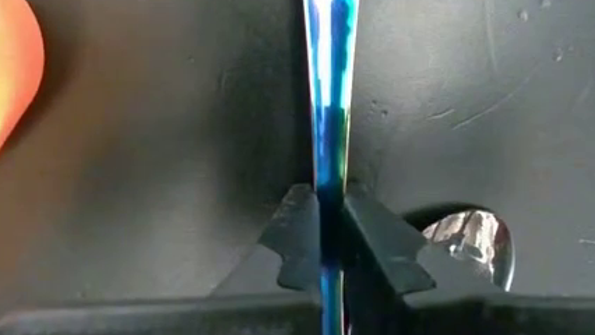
From this vantage point, how far off is pixel 24,45? -> 8.9 centimeters.
Has pixel 370,2 got more than 5 centimeters of space between it and the camera? True or false? -> True.
depth of pixel 542,91 -> 10.3 centimeters.
Report the point-to-point distance between pixel 67,105 and pixel 578,39. -> 11.4 centimeters.
I want to know how far pixel 578,39 is from the camera. -> 10.1 centimeters.
Compute the depth of pixel 525,225 in camera coordinates. -> 11.2 centimeters.
Pixel 545,103 is how far from the camera? -> 10.4 centimeters.
Calculate the distance from pixel 370,2 to pixel 542,91. -> 4.5 centimeters.
